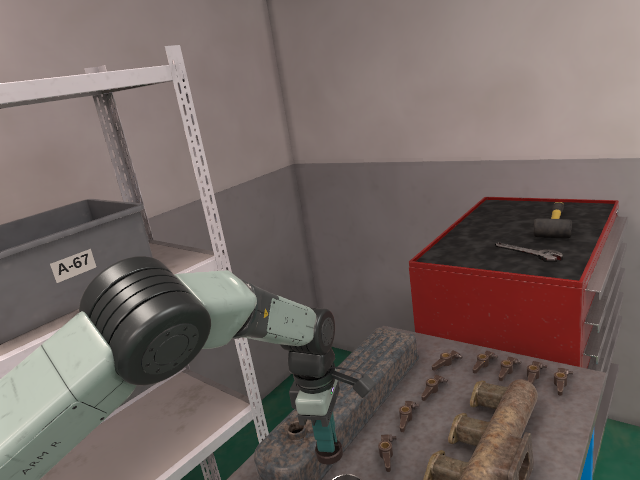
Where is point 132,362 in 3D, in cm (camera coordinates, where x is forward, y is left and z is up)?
(44.0, 17.0, -11.1)

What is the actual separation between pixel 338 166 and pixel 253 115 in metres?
0.473

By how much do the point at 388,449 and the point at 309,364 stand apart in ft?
1.148

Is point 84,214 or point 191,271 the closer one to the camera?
point 191,271

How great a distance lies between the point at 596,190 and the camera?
5.745 ft

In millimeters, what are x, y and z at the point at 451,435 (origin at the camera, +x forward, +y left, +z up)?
(970, -263, -391)

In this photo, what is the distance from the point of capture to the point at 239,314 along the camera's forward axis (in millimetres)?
544

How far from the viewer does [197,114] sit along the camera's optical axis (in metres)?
2.031

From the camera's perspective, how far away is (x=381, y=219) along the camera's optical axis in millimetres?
2344

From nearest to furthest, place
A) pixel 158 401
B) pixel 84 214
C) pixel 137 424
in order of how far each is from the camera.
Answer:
1. pixel 84 214
2. pixel 137 424
3. pixel 158 401

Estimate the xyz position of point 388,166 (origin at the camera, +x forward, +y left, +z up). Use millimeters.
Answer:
(2219, -313, 336)

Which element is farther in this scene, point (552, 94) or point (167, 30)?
point (167, 30)

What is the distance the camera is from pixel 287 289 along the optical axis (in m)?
2.587

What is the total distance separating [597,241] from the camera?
4.496ft

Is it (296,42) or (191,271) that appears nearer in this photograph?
(191,271)

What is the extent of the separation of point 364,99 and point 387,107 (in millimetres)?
120

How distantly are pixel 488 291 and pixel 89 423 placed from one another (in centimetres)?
109.1

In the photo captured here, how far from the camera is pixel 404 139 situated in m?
2.129

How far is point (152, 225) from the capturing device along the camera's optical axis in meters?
1.897

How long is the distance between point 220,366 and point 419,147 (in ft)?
4.385

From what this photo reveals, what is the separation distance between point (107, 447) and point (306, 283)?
1.490 m

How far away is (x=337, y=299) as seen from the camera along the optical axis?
8.883 feet

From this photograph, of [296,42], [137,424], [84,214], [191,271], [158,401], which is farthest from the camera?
[296,42]
